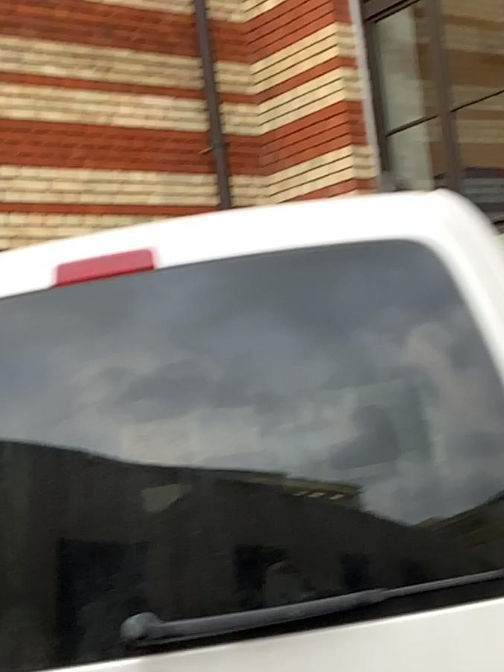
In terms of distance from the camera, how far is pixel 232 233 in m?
1.92

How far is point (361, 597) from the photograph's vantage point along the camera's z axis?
170 centimetres

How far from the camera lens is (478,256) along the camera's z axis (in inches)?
74.7

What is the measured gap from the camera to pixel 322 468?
1.77 meters

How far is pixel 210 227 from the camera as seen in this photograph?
193 cm

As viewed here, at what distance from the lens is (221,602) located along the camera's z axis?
5.60 feet
